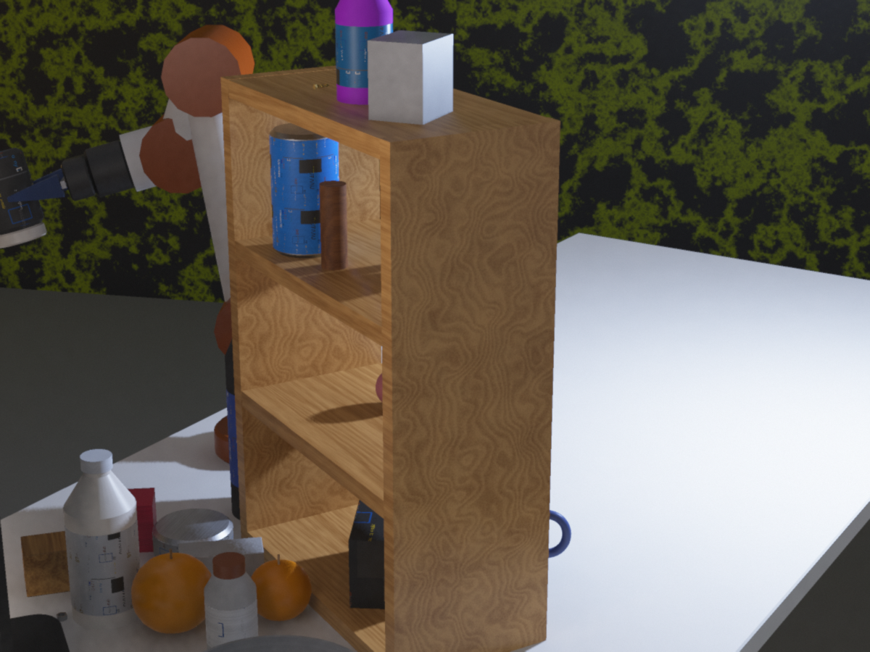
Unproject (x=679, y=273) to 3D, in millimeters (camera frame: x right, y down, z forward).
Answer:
(410, -88, 2643)

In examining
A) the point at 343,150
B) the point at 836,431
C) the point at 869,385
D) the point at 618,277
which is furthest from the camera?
the point at 618,277

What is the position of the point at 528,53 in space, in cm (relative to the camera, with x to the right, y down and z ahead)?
(27.9, -81.6, 472.2)

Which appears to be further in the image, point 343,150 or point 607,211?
point 607,211

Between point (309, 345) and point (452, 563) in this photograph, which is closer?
point (452, 563)

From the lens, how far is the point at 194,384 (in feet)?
14.759

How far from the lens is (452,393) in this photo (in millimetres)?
1374

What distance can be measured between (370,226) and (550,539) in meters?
0.396

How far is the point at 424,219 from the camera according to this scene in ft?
4.293

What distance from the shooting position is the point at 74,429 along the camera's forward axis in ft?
13.738

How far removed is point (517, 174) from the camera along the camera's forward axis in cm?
134.4

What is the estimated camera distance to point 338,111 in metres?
1.389

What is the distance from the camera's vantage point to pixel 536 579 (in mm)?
1488

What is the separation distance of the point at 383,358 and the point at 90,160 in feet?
2.116

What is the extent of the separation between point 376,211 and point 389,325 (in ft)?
1.186

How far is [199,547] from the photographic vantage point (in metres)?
1.601

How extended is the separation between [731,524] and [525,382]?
1.490 ft
